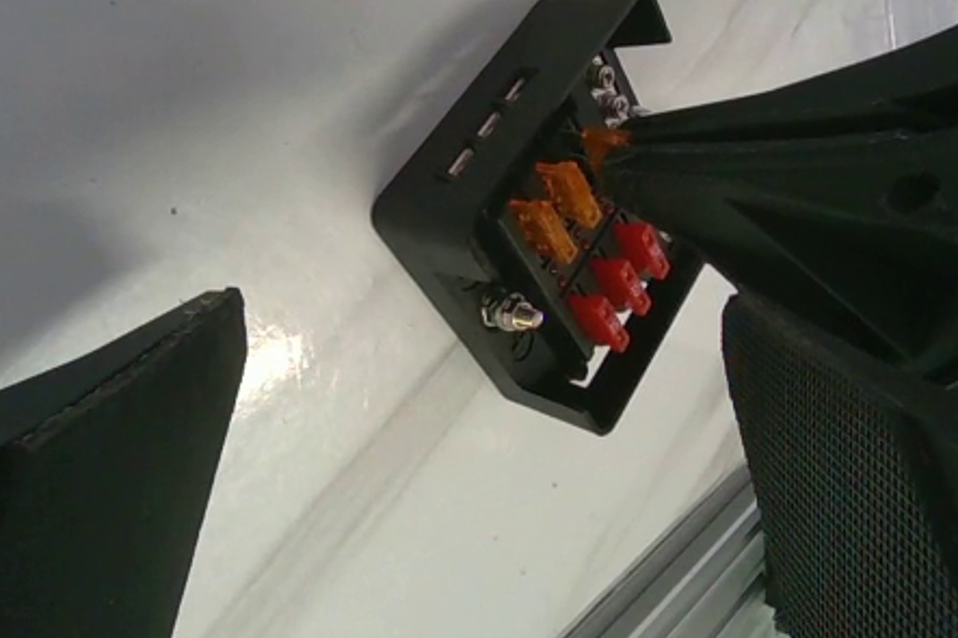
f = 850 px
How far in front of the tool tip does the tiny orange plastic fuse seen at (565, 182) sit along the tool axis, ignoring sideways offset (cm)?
4.7 centimetres along the approach axis.
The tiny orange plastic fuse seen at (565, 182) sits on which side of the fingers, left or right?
Right, judging by the image.
